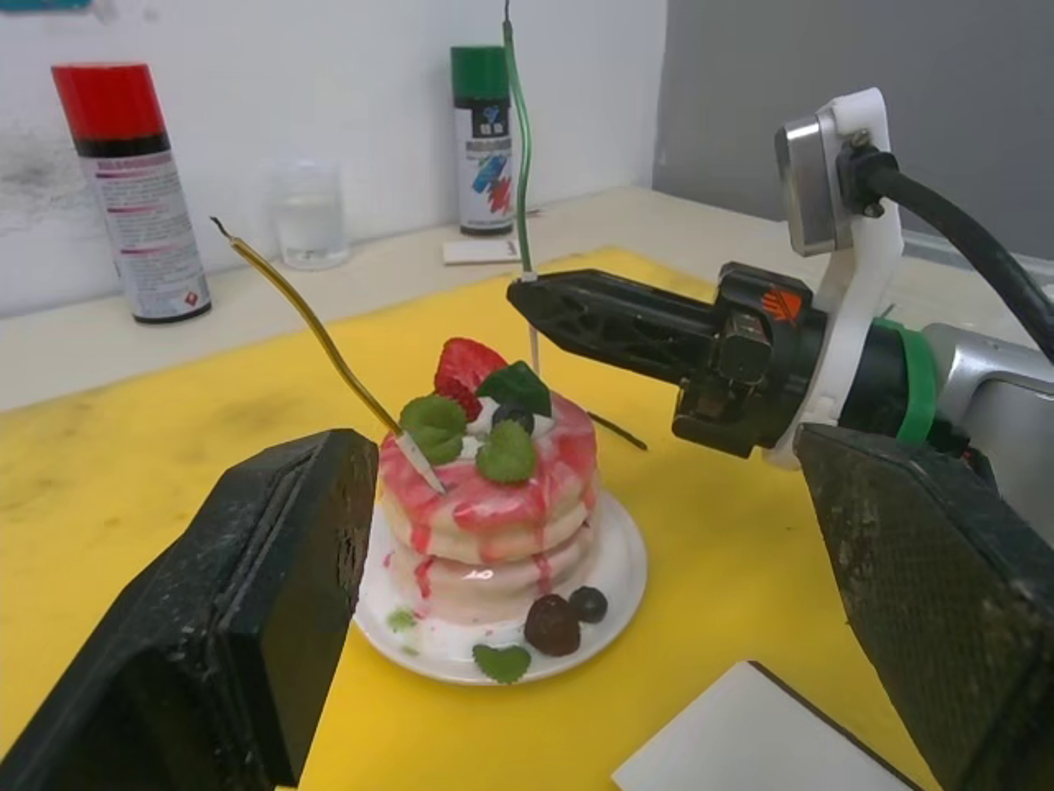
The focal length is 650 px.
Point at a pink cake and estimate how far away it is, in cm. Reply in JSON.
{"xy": [485, 547], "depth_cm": 21.8}
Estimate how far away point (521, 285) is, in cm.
23.7
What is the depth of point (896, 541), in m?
0.076
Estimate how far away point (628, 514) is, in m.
0.286
